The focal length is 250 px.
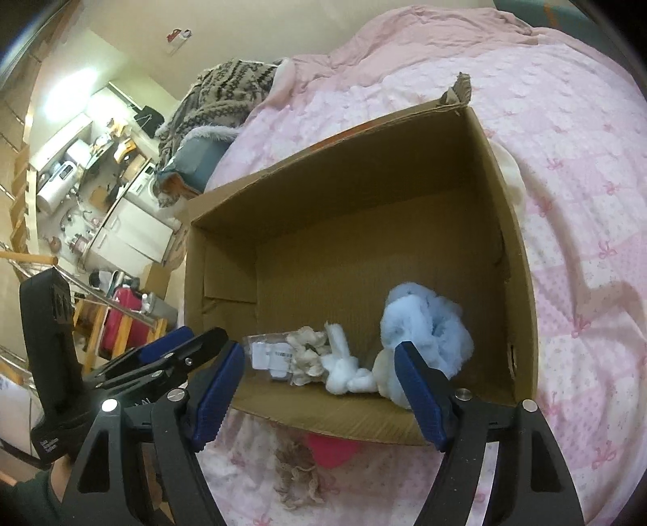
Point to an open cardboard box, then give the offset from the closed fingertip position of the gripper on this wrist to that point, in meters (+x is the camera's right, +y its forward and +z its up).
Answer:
(356, 226), offset (0.034, 0.119, 0.091)

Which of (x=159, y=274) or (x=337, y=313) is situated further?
(x=159, y=274)

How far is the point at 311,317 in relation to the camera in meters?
0.264

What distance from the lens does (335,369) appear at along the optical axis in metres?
0.193

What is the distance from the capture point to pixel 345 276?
24.8 centimetres

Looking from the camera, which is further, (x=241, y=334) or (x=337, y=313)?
(x=241, y=334)

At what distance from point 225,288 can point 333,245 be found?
0.134 meters

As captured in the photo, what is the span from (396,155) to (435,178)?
0.049m

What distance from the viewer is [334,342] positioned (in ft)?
0.697

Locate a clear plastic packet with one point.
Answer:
(268, 357)

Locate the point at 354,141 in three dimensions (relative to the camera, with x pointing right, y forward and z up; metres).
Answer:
(0.021, 0.143, 0.091)

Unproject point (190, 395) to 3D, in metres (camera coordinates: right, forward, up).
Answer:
(-0.048, 0.074, -0.041)

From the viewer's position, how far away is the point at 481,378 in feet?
0.521

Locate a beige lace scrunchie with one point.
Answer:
(299, 477)

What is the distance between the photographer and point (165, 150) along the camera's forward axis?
736 mm

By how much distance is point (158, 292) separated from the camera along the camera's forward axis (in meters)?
1.842

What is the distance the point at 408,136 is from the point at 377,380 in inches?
6.67

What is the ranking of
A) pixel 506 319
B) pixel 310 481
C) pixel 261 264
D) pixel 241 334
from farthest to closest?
pixel 261 264, pixel 241 334, pixel 310 481, pixel 506 319

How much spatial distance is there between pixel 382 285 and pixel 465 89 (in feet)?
0.586

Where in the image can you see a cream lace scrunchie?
(305,357)

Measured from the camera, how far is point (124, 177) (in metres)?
2.028

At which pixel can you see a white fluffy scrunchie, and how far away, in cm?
(344,366), 19.4 cm
